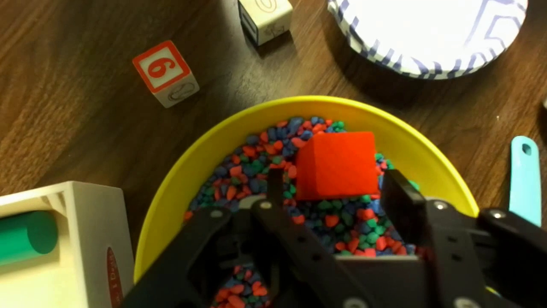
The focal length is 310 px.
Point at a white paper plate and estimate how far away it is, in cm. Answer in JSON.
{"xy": [427, 30], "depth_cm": 25.2}
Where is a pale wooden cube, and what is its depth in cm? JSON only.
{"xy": [266, 19], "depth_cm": 22.4}
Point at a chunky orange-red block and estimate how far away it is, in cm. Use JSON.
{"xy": [342, 165], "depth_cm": 14.4}
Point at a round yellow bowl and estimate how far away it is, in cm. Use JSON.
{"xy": [414, 146], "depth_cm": 17.3}
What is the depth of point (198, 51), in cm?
24.9
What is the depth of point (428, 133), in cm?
24.6
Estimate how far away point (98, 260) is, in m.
0.174
